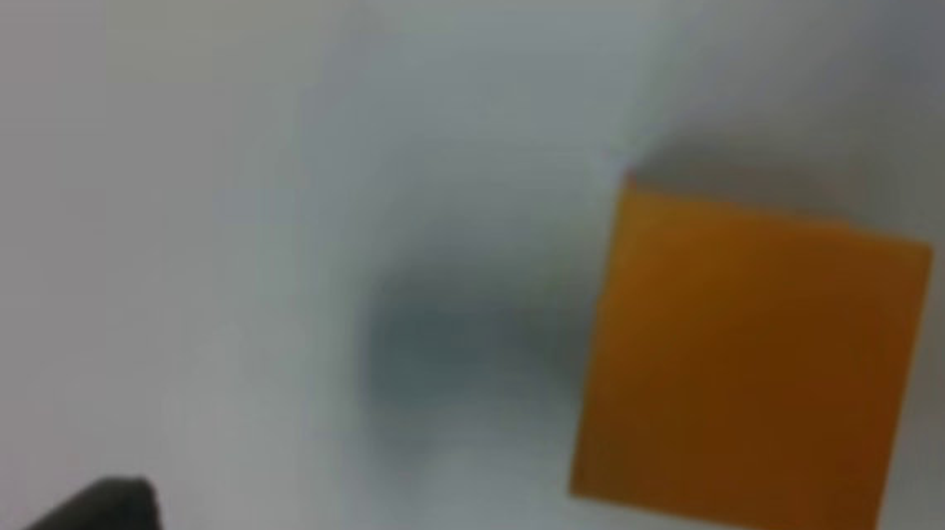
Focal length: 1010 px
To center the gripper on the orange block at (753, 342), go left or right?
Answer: right
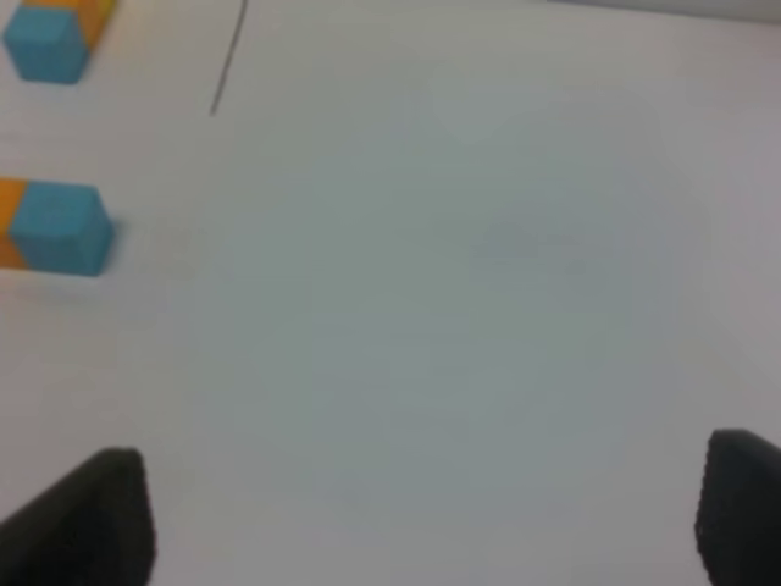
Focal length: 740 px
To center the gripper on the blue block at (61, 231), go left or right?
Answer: left
